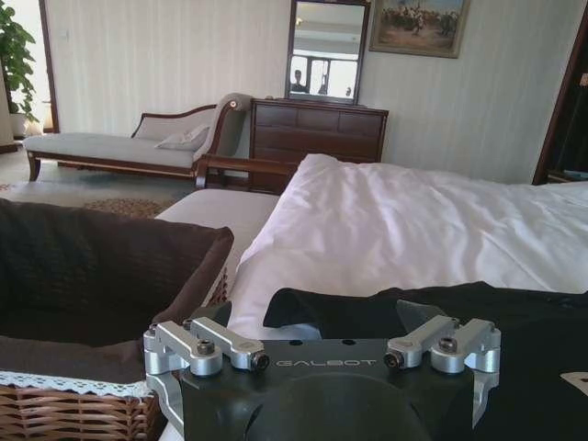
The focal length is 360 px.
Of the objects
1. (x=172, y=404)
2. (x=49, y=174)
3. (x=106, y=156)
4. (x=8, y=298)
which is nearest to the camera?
(x=172, y=404)

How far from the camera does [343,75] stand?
320.8 centimetres

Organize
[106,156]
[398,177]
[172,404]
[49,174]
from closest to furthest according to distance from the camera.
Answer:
[172,404] → [398,177] → [106,156] → [49,174]

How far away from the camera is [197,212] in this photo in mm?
1282

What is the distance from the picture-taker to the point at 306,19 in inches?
121.41

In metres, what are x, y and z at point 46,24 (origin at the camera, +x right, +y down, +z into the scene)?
(-2.233, -1.805, 3.222)

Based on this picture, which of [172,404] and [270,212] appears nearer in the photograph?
[172,404]

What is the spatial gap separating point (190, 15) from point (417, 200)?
3.053 metres

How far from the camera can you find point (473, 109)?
3.235 m

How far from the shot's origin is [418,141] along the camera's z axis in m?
3.352

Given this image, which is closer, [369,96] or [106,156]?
[106,156]

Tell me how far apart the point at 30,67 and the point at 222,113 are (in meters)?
2.920

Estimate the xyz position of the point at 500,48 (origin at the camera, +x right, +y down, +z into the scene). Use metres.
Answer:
(1.754, -1.518, 3.071)

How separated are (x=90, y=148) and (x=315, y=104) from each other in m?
1.838

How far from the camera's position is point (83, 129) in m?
3.484

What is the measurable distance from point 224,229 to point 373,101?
3061 millimetres

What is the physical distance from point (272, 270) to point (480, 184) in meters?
1.248

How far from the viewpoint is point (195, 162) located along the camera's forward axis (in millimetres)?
2834

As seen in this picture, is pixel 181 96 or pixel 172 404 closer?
pixel 172 404

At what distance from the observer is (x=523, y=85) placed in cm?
314.5

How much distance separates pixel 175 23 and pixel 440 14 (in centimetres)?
228.0

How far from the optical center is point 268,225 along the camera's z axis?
27.82 inches

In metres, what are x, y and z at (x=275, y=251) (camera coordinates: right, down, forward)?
(-0.030, 0.039, 0.542)
